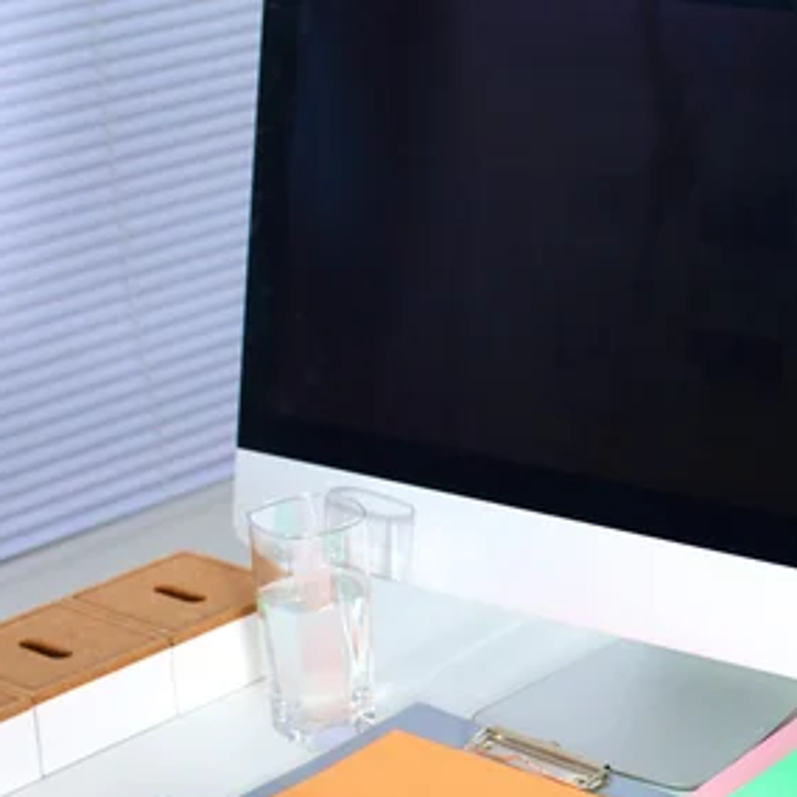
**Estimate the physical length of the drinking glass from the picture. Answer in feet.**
0.4

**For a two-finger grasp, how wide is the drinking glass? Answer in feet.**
0.2

